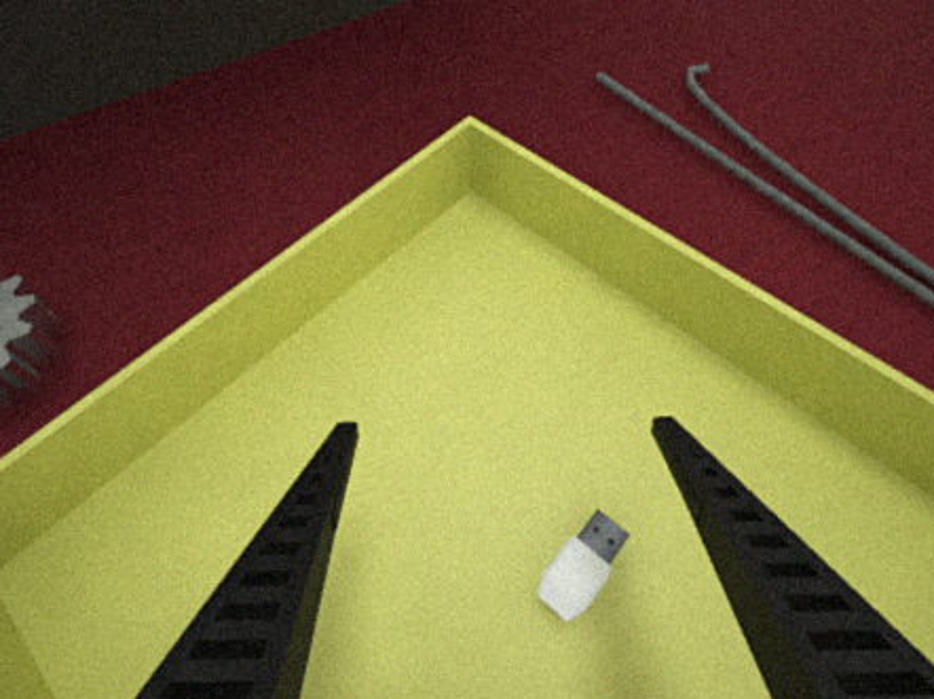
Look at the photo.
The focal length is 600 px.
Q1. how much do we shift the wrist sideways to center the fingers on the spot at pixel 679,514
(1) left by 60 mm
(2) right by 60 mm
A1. 2

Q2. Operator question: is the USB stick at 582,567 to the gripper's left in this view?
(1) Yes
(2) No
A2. 2

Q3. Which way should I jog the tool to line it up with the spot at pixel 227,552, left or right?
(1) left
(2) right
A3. 1

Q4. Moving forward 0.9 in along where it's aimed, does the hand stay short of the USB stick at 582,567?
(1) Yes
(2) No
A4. 2

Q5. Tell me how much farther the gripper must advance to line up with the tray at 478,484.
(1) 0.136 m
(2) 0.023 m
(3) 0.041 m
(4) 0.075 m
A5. 3

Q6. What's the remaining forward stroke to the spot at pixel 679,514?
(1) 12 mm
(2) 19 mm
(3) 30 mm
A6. 3

